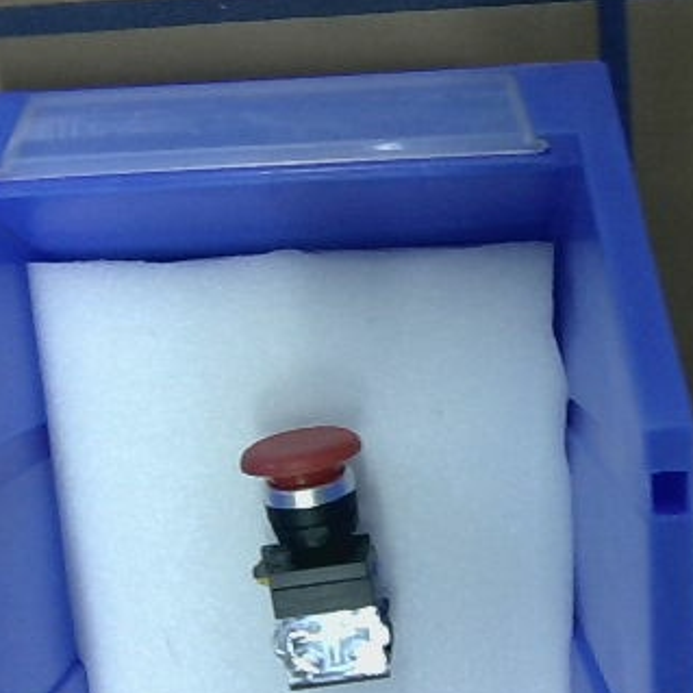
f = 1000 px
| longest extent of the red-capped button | 37 mm |
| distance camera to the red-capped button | 311 mm |
